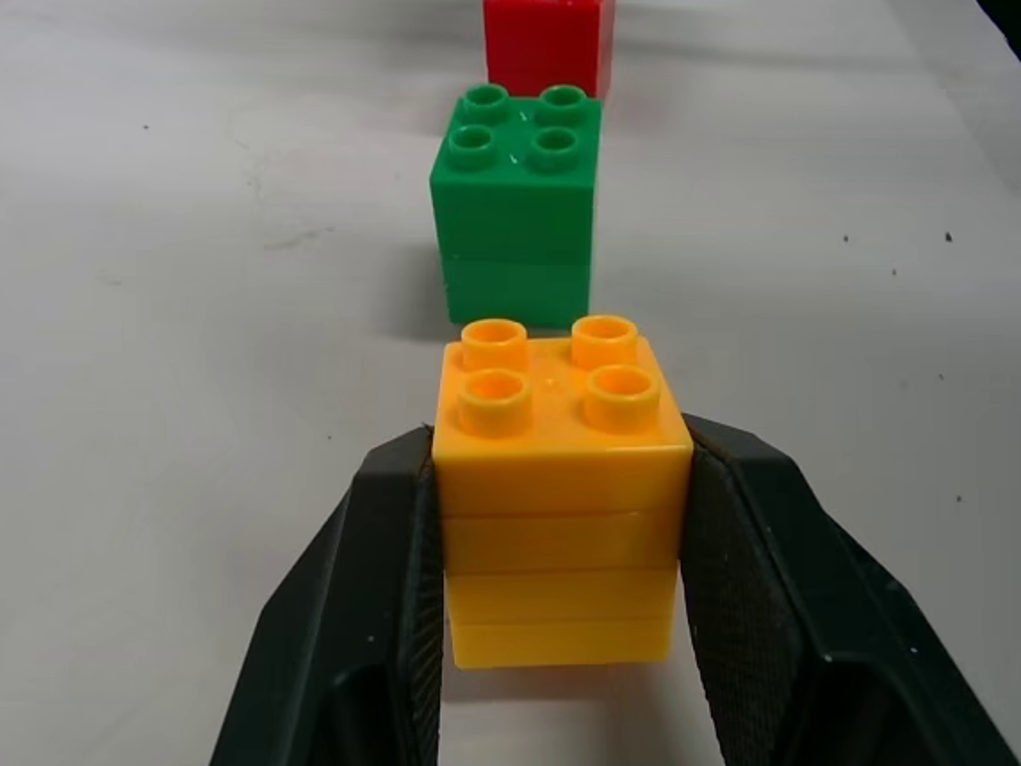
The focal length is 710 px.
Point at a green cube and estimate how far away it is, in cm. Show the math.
Location: (517, 159)
Endpoints: (434, 200), (593, 207)
Apparent span = √((593 - 434)² + (207 - 200)²) = 159 px
True span ≈ 2.9 cm
Depth = focal length × true span / apparent span = 710 × 2.9 / 159 = 12.9 cm
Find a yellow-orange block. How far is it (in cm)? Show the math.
Location: (617, 640)
Endpoints: (453, 646), (669, 641)
Apparent span = √((669 - 453)² + (646 - 641)²) = 216 px
True span ≈ 3.2 cm
Depth = focal length × true span / apparent span = 710 × 3.2 / 216 = 10.5 cm
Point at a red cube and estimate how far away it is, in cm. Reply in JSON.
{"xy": [549, 29], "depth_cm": 17.9}
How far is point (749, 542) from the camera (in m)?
0.068
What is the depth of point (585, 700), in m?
0.099
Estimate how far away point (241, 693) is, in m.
0.061
